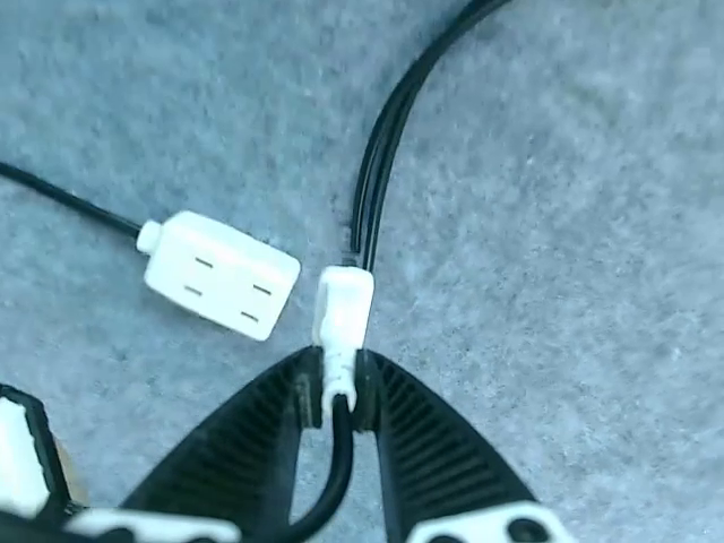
Suppose the loose white outlet socket and the white two-prong plug trade spots. Would the loose white outlet socket then be the one farther left in the image?
no
Scanning this image left to right, as in English, would you reach the loose white outlet socket before or after the centre?
before
